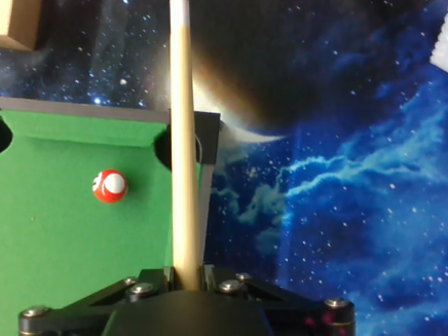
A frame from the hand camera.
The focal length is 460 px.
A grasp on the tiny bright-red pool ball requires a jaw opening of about 2.5 centimeters.
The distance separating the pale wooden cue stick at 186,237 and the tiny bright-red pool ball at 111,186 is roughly 17.6 centimeters.
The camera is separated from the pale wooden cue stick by 16.8 centimeters.
